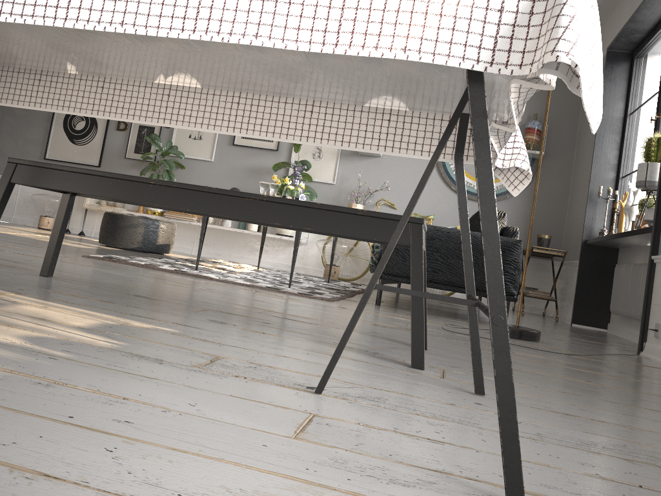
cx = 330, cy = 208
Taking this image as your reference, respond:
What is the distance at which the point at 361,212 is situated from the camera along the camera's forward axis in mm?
1837

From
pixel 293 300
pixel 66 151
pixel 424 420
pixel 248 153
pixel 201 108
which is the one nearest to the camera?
pixel 424 420

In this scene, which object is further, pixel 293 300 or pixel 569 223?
pixel 569 223

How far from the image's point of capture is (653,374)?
252 centimetres

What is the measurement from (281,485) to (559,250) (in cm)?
521

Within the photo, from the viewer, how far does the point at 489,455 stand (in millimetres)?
999

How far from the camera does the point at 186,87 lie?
70.7 inches

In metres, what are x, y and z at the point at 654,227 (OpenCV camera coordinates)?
(1.98, 0.11, 3.48)

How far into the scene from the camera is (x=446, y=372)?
5.76ft

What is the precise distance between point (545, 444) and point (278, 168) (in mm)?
5702

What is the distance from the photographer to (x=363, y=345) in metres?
2.00

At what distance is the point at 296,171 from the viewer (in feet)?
13.6

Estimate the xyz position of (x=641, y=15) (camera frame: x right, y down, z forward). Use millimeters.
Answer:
(2510, -1559, 4612)

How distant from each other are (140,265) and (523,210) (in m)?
4.22

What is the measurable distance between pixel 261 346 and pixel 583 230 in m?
4.36

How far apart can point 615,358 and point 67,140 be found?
6826 millimetres

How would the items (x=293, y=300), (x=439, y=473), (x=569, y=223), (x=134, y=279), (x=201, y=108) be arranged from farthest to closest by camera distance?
(x=569, y=223), (x=293, y=300), (x=134, y=279), (x=201, y=108), (x=439, y=473)

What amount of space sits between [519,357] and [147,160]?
5.83m

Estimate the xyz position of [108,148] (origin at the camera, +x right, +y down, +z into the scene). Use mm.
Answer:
(-2838, -777, 7309)

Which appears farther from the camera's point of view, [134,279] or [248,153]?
[248,153]

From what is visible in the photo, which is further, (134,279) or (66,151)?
(66,151)

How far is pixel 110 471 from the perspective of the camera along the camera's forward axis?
694 mm

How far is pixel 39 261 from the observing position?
3.09m
